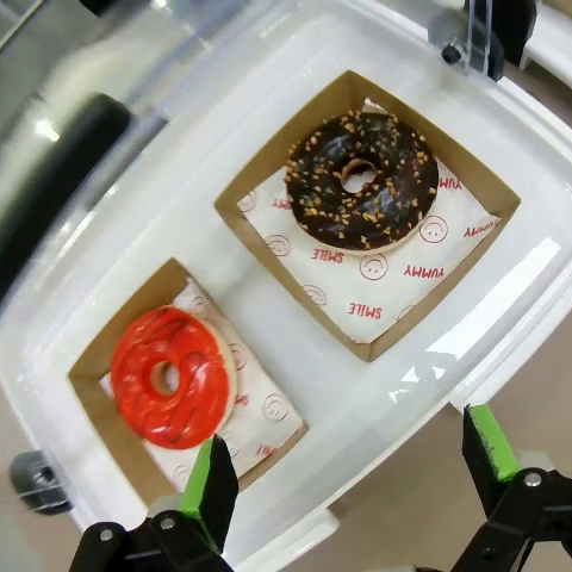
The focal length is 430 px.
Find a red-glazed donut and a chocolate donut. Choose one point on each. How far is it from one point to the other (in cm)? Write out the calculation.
Red-glazed donut: at (180, 420), depth ≈ 25.5 cm
Chocolate donut: at (371, 219), depth ≈ 23.5 cm
Offset in the image plane ≈ 16.6 cm
Depth offset = 25.5 − 23.5 = 2.0 cm
Straight-line distance = √(offset in the image plane² + depth offset²) = √(16.6² + 2.0²) = 16.7 cm
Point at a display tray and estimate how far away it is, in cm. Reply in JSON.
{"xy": [268, 66], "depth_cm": 30.4}
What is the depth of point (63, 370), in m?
0.312
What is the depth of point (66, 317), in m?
0.320
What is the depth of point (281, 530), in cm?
24.1
